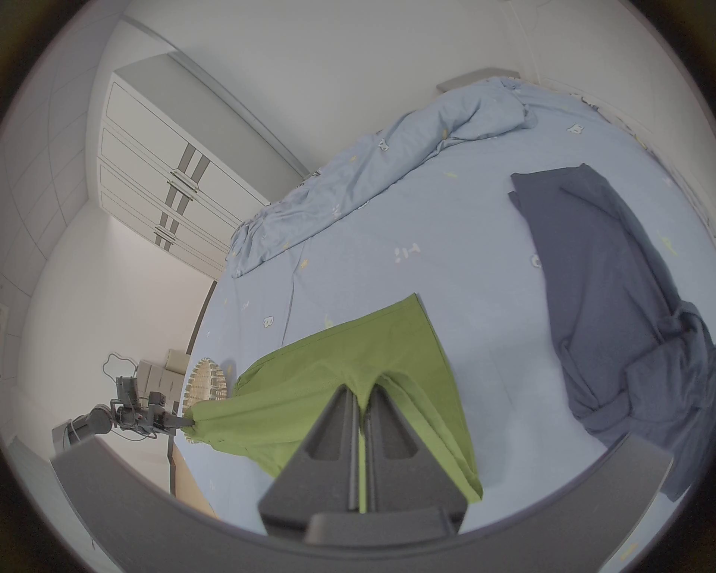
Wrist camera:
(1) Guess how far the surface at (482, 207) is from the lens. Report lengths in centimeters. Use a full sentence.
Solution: The camera sees the surface at (482, 207) at a depth of 29.0 cm.
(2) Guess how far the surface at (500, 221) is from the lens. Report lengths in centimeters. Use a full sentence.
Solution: The camera sees the surface at (500, 221) at a depth of 25.9 cm.
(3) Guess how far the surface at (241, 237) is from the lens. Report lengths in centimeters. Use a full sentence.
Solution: The camera sees the surface at (241, 237) at a depth of 96.0 cm.
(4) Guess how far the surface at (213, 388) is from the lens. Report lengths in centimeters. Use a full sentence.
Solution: The camera sees the surface at (213, 388) at a depth of 40.9 cm.
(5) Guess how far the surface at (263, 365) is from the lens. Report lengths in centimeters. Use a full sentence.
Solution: The camera sees the surface at (263, 365) at a depth of 40.6 cm.
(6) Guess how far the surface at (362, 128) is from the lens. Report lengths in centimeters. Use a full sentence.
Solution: The camera sees the surface at (362, 128) at a depth of 113.3 cm.
